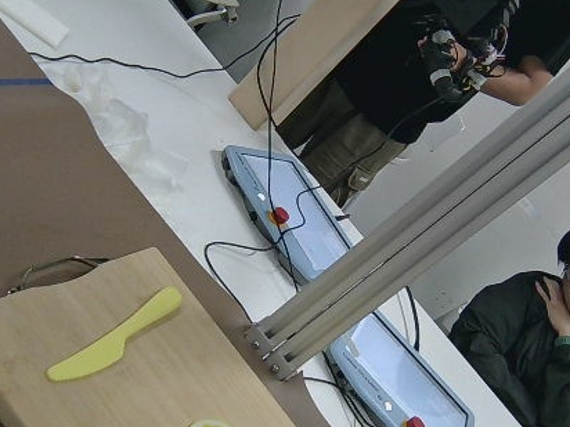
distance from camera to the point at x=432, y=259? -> approx. 58.7 cm
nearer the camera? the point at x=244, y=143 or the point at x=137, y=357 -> the point at x=137, y=357
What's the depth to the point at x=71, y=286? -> approx. 54.9 cm
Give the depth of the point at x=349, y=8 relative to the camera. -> approx. 121.2 cm
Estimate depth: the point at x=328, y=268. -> approx. 63.4 cm
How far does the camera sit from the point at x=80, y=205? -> approx. 65.2 cm
